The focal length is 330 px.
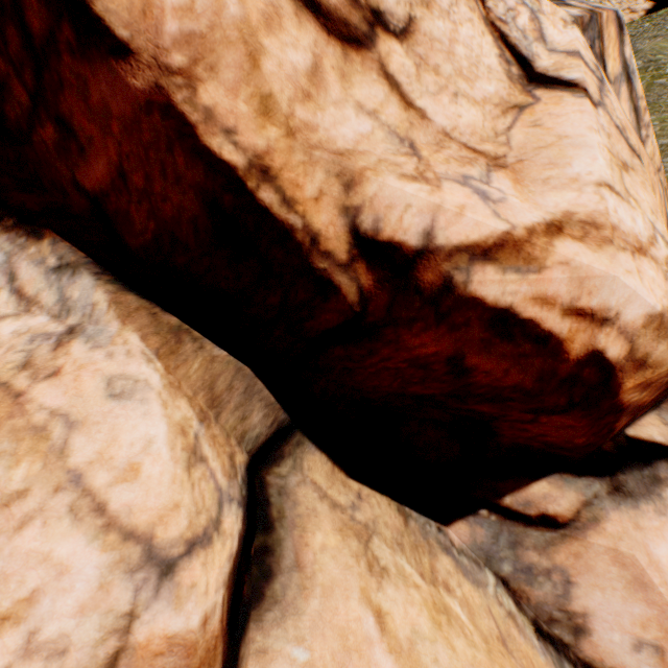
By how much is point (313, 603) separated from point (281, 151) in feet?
14.9

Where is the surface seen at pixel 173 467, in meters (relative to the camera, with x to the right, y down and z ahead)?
(-1.37, 1.14, 2.85)

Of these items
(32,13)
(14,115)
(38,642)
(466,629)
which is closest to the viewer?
(38,642)

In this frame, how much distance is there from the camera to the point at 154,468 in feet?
8.96

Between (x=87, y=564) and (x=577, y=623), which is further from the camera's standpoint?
(x=577, y=623)

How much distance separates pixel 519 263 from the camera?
3.44 m

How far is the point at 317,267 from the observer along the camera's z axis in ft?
11.6

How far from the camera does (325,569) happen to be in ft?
12.0

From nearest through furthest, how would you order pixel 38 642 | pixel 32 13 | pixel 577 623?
pixel 38 642
pixel 32 13
pixel 577 623

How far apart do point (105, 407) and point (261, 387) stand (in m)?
1.74

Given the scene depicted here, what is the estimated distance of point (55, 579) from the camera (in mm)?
2215

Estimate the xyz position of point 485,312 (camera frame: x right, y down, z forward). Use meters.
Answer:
(1.61, -0.23, 3.55)

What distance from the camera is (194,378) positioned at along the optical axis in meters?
3.80

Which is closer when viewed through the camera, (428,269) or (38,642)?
(38,642)

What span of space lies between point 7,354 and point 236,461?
7.80 ft

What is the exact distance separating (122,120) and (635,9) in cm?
9349

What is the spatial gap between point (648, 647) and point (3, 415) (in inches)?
280

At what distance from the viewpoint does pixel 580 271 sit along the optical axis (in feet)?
11.2

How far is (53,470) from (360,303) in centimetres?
296

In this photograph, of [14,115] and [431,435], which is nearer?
[14,115]

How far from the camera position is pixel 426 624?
3.46 metres

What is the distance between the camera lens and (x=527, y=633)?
4141 millimetres

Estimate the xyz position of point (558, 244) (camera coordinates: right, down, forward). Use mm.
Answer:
(2340, -928, 3475)
